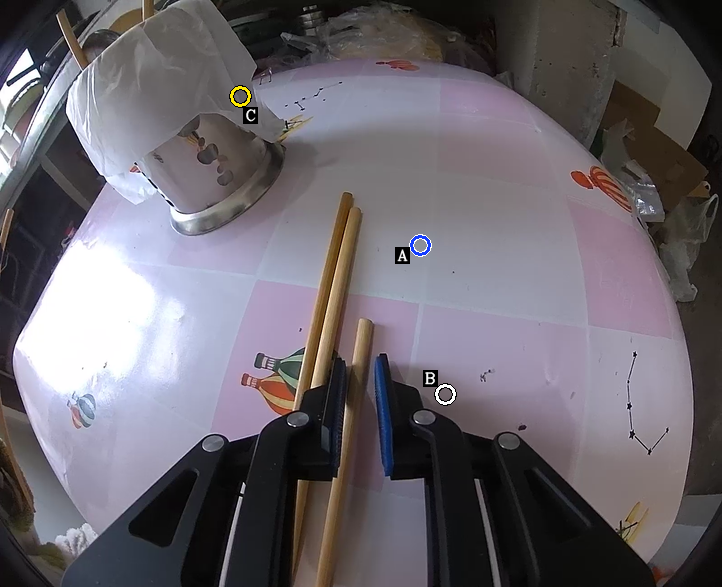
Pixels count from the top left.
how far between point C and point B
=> Approximately 8 in.
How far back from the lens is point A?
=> Depth: 6 in.
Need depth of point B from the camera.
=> The depth is 5 in.
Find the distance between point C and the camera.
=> I'd say 5 in.
